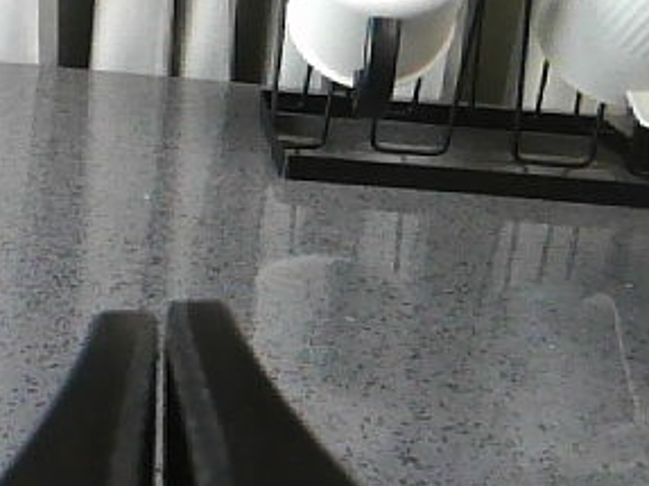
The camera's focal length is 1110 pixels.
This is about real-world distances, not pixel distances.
Going straight from the point at x=430, y=240 to the point at x=491, y=455 covers 7.1 inches.
Along the camera's viewing axis, the point at x=401, y=344 is 17.8 inches out.
Measured from the camera, the point at x=546, y=460 is 15.3 inches away.
The photo places the point at x=478, y=186 at a depth of 24.8 inches.
Ranking the point at x=491, y=455 and the point at x=202, y=5 by depth, the farther comes out as the point at x=202, y=5.
From the lens, the point at x=130, y=35 is about 30.1 inches away.
